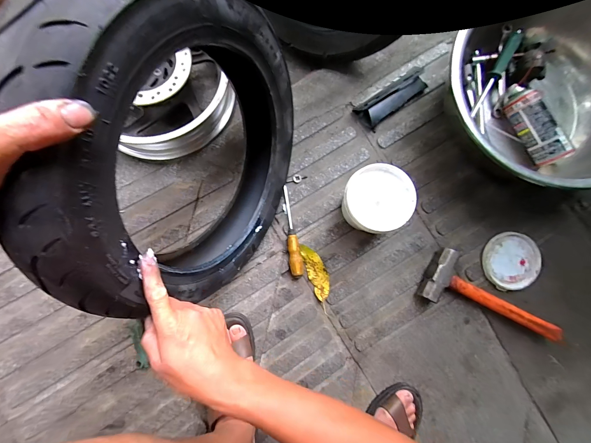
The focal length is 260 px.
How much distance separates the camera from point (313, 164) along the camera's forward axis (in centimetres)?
61.2

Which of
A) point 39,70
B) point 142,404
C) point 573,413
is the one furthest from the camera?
point 573,413

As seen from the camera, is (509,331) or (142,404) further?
(509,331)

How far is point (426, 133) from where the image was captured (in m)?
0.613

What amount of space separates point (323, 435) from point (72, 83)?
0.378 meters

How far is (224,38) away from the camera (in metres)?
0.297

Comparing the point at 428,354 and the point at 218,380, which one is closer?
the point at 218,380

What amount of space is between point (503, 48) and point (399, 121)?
0.256 metres

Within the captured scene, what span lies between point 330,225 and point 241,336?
300 mm

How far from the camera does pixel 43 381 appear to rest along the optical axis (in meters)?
0.490

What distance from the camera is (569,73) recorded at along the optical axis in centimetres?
57.4

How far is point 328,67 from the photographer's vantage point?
609 millimetres

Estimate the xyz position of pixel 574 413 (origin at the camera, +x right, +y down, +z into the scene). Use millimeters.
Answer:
(670, 463, 633)

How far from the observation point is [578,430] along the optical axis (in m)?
0.637

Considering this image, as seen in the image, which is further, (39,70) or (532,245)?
(532,245)

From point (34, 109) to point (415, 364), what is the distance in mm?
714

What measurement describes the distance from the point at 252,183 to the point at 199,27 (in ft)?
1.021

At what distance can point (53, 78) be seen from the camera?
0.178 m

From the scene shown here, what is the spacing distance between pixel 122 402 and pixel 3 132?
21.42 inches

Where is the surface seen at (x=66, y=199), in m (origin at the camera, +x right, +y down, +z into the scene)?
(-0.176, -0.017, 0.201)

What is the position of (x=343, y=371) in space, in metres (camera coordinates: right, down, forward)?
(0.104, 0.330, 0.574)

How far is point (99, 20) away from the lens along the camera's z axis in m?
0.187

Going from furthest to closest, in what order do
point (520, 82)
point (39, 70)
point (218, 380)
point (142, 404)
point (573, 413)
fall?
point (573, 413) > point (520, 82) > point (142, 404) > point (218, 380) > point (39, 70)
